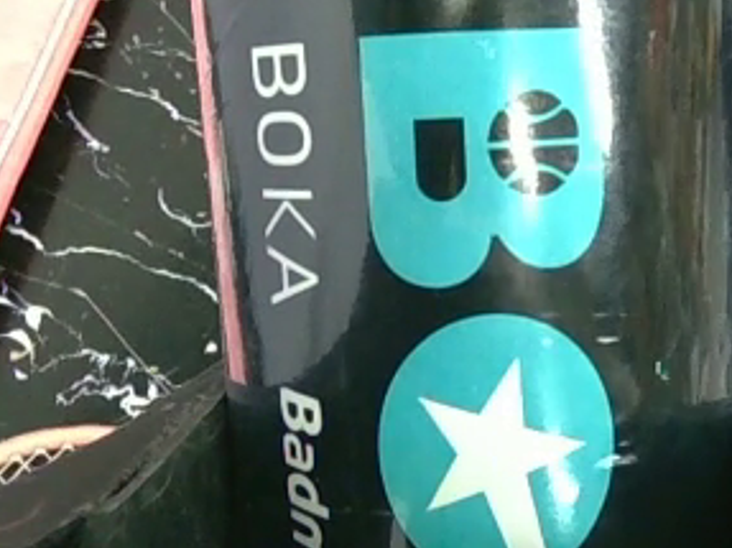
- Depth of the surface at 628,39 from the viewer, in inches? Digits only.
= 3.8
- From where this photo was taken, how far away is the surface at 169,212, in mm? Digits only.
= 436
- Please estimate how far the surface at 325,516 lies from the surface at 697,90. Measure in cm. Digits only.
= 6.0
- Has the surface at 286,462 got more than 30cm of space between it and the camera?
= nope
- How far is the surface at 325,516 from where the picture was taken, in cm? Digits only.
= 10.7
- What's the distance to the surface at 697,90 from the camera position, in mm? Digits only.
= 100
